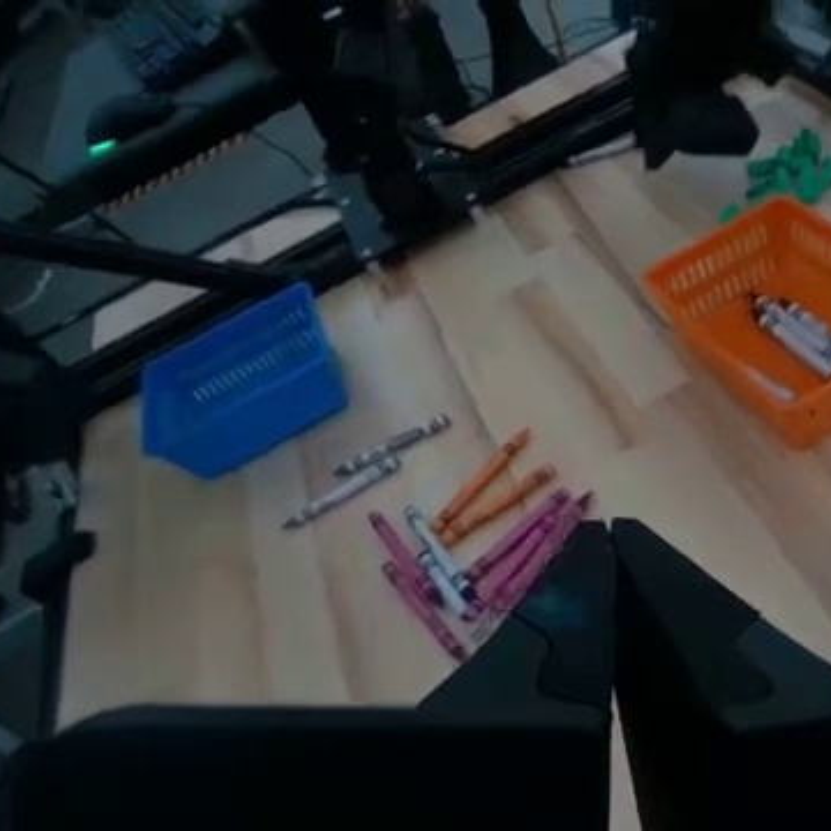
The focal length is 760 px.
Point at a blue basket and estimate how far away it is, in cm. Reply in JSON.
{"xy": [266, 400], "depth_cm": 54.8}
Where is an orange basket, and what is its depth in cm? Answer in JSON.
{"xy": [781, 255], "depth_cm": 50.8}
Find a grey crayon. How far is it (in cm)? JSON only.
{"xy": [412, 437], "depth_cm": 53.5}
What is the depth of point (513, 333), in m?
0.576
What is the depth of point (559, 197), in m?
0.673
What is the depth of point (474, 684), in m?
0.061
